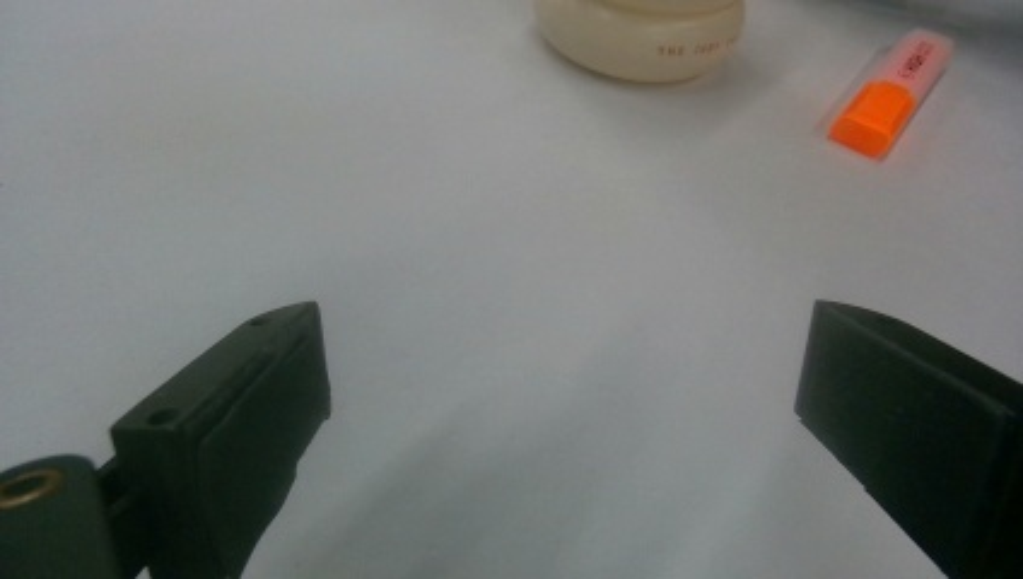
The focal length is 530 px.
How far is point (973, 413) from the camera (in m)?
0.061
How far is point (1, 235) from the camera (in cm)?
16.4
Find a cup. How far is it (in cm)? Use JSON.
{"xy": [640, 37], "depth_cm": 22.4}
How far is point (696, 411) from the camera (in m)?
0.146
